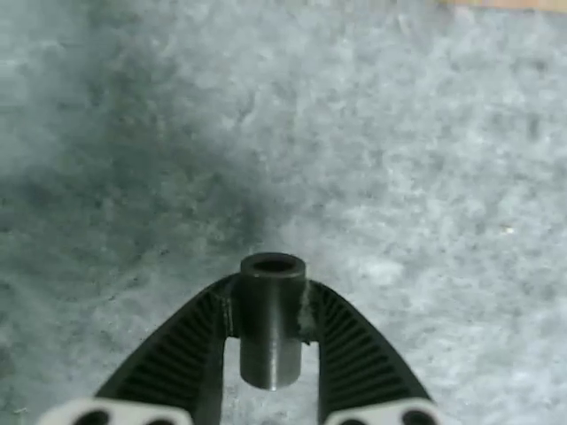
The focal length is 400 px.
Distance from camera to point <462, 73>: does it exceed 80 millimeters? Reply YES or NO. YES
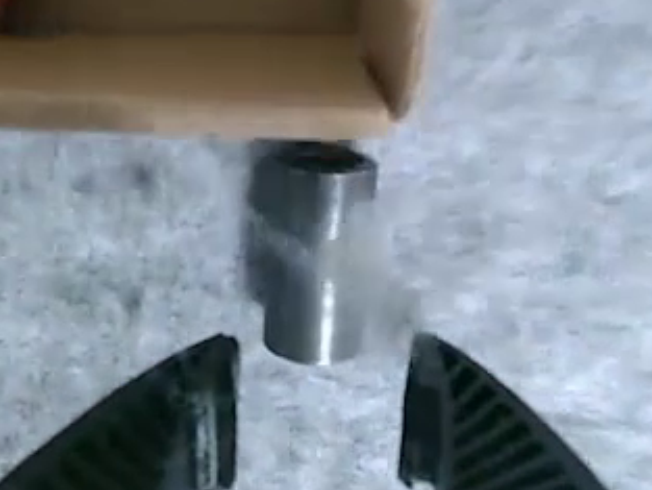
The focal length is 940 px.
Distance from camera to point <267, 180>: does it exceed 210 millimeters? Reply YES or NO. NO
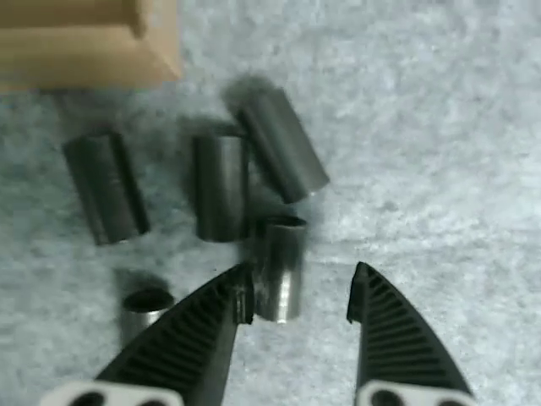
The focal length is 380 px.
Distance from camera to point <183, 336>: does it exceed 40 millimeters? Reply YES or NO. YES
